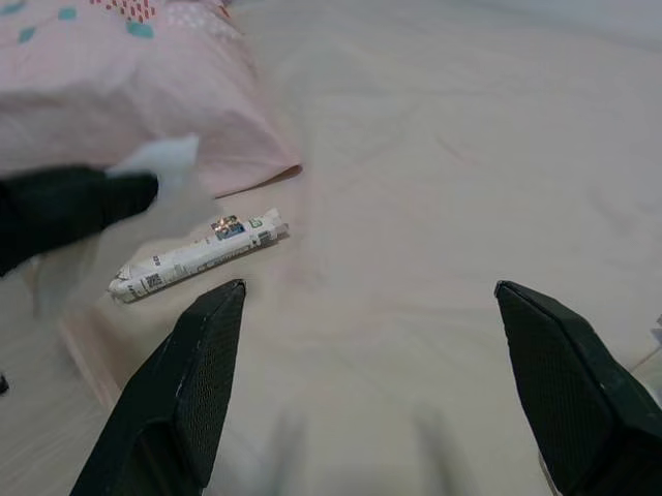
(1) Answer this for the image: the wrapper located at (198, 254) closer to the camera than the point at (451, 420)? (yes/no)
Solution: No
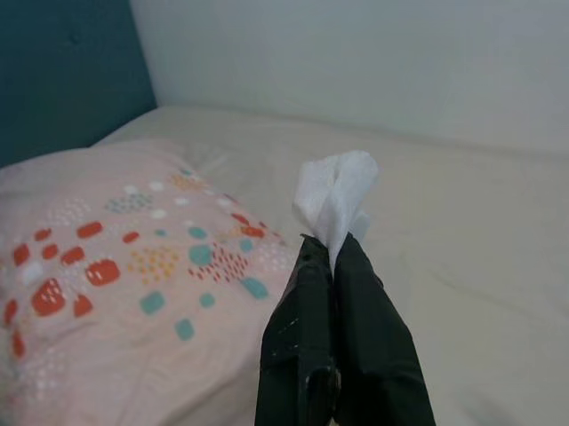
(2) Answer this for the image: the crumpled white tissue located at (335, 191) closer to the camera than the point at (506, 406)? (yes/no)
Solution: Yes
